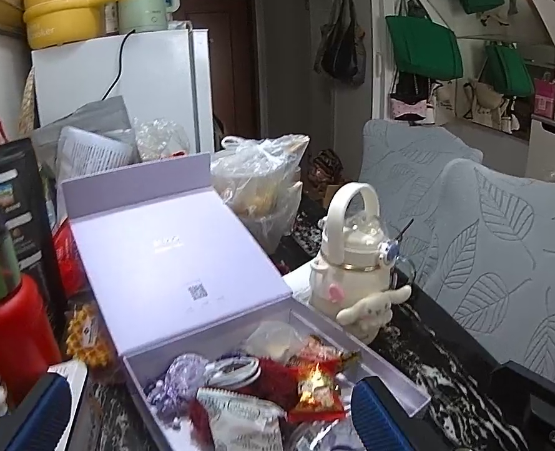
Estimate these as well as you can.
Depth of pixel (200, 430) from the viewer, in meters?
The depth is 0.305 m.

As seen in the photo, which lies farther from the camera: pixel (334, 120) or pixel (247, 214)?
It would be pixel (334, 120).

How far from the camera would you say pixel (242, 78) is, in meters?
Approximately 3.843 m.

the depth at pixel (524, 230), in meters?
I'd say 0.554 m.

